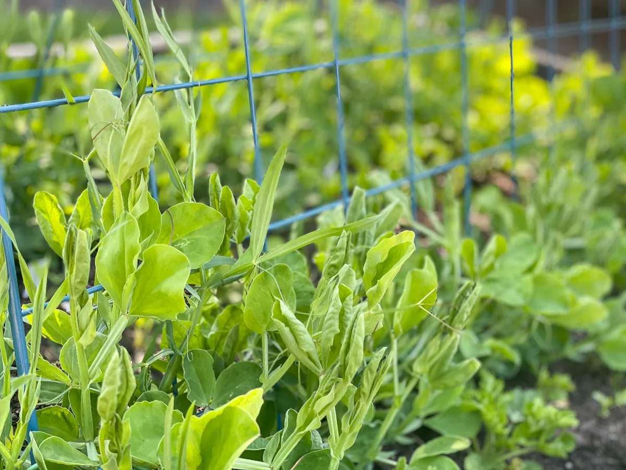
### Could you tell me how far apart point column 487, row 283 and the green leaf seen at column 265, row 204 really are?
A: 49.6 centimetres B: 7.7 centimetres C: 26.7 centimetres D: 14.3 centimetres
C: 26.7 centimetres

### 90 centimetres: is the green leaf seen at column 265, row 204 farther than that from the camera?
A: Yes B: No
B: No

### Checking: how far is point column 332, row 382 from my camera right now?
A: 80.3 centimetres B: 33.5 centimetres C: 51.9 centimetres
C: 51.9 centimetres

